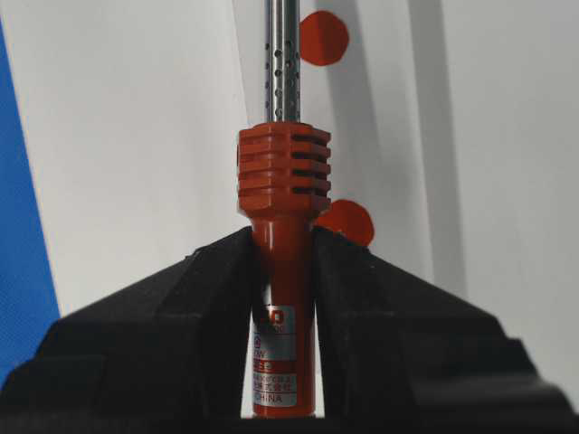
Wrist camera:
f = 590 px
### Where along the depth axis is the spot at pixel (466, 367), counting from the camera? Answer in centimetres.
7.3 centimetres.

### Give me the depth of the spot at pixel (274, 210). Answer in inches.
5.7 inches.

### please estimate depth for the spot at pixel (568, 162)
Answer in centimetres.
20.4 centimetres.

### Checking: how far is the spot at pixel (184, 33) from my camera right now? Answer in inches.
8.4 inches.

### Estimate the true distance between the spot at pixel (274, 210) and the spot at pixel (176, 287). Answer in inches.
1.9 inches.

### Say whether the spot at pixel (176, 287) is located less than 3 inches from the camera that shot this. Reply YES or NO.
NO.

